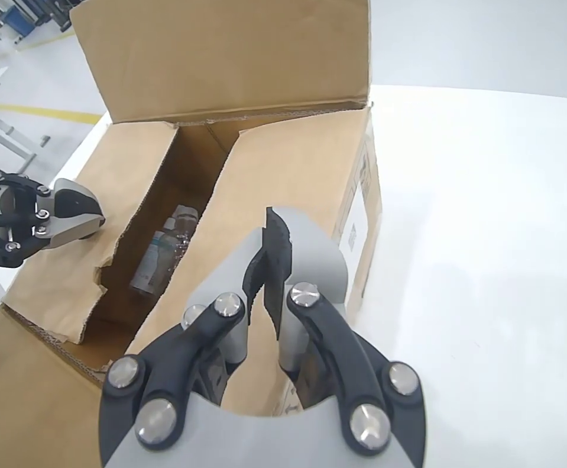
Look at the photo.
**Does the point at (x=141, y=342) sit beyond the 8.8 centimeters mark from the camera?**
Yes

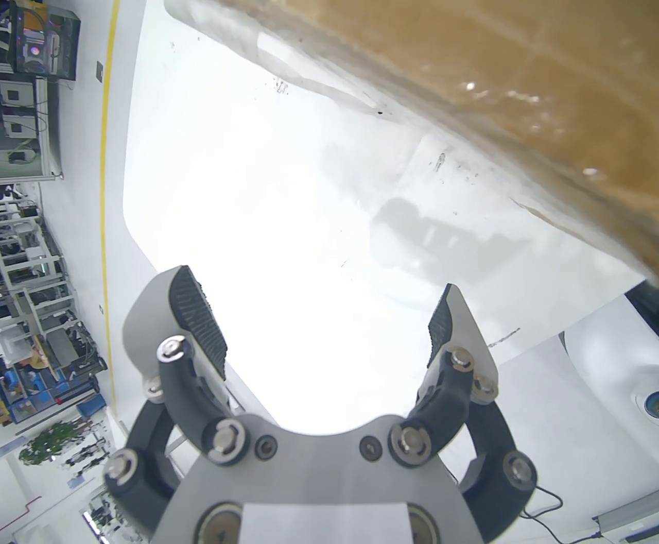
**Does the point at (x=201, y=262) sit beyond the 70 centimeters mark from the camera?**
No

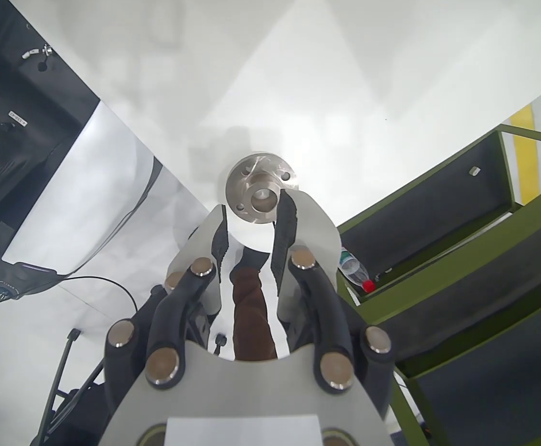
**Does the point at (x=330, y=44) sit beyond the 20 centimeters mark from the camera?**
No

